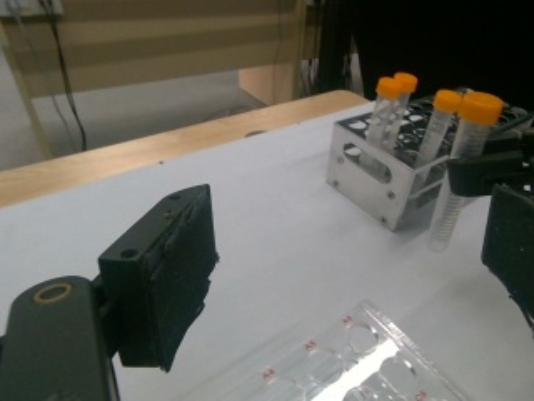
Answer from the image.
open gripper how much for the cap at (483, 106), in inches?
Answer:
0.8 inches
